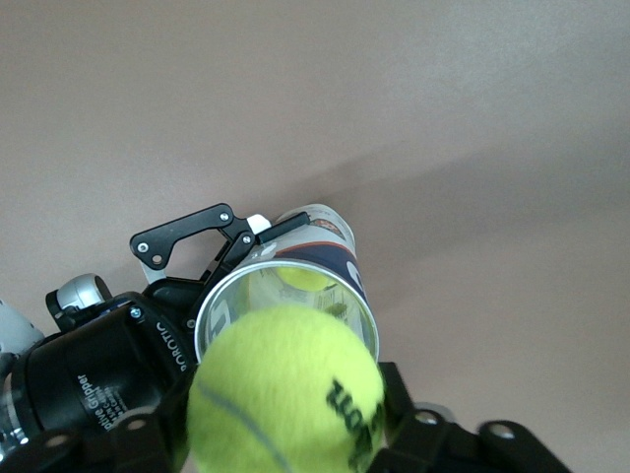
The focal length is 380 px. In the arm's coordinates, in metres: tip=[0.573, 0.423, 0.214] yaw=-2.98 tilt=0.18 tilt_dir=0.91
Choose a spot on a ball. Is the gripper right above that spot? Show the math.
Ball: pixel (285, 389)
Where the gripper would land: (333, 248)
Gap right in the image ≈ 0.007 m (measured parallel to the ground, though from here the point appears left of the landing spot)
Gap up in the image ≈ 0.027 m (measured parallel to the ground, though from here the point appears below the landing spot)
Image right, in the arm's axes = (cos(yaw), sin(yaw)) = (cos(-2.98), sin(-2.98)) = (-0.987, -0.161)
Image up, in the arm's axes = (-sin(yaw), cos(yaw)) = (0.161, -0.987)
Move = gap right × image right + gap up × image up = 0.007 × (-0.987, -0.161) + 0.027 × (0.161, -0.987) = (-0.003, -0.028) m
Target = tip + move = (0.573, 0.423) + (-0.003, -0.028) = (0.570, 0.395) m
Distance to move = √((-0.003)² + (-0.028)²) = 0.028 m
Lined up (within 0.02 m)? 0.028 ≥ 0.02, so no
